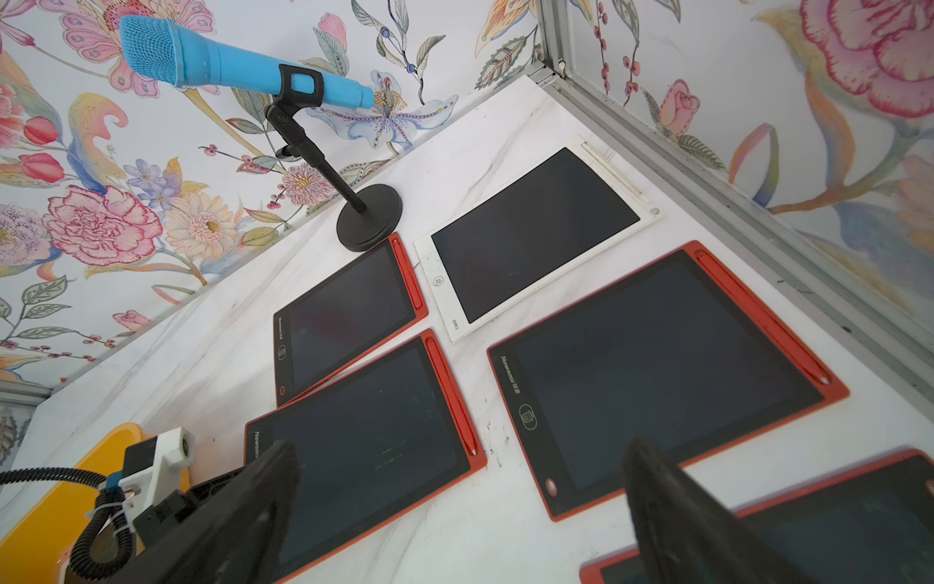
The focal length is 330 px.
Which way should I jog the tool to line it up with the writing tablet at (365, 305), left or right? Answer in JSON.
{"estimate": "left"}

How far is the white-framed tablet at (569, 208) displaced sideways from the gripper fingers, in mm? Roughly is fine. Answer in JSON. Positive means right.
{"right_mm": 128}

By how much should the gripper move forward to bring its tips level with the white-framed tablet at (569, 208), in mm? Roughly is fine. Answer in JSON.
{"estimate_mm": 314}

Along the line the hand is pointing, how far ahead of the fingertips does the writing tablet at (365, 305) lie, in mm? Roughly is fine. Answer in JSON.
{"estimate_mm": 310}

